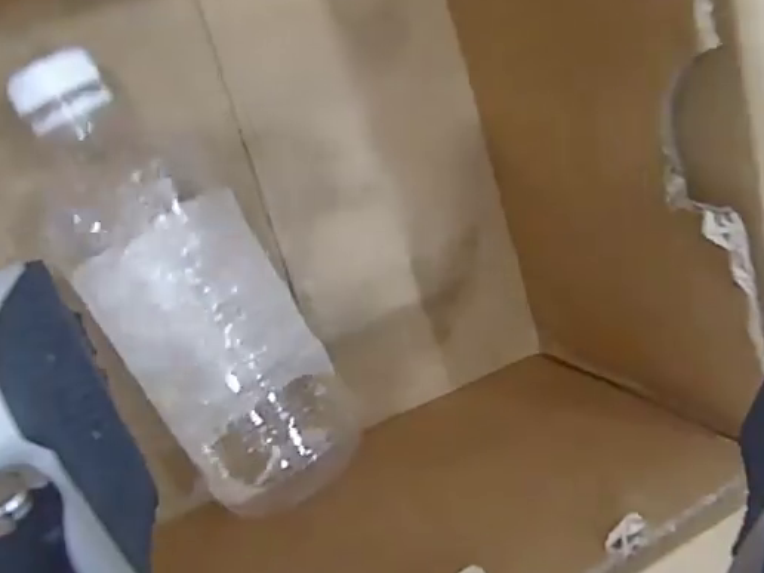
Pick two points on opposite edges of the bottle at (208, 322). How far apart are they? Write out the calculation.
Real size ≈ 18.9 cm
Edges: (28, 66), (322, 485)
Apparent size = √((322 - 28)² + (485 - 66)²) = 512 px
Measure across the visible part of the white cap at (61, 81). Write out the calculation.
Real size ≈ 3.1 cm
Edges: (9, 98), (98, 69)
Apparent size = √((98 - 9)² + (98 - 69)²) = 94 px
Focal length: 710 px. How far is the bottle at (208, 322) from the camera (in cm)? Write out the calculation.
Distance = focal length × real size / apparent size = 710 × 18.9 / 512 = 26.2 cm
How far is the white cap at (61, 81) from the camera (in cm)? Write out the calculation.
Distance = focal length × real size / apparent size = 710 × 3.1 / 94 = 23.4 cm
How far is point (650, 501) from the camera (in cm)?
24.7
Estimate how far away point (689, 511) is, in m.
0.238
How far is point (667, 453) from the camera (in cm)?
27.1
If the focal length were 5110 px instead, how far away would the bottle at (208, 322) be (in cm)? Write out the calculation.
Distance = focal length × real size / apparent size = 5110 × 18.9 / 512 = 188.6 cm
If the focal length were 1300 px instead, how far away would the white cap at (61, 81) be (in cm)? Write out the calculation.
Distance = focal length × real size / apparent size = 1300 × 3.1 / 94 = 42.9 cm
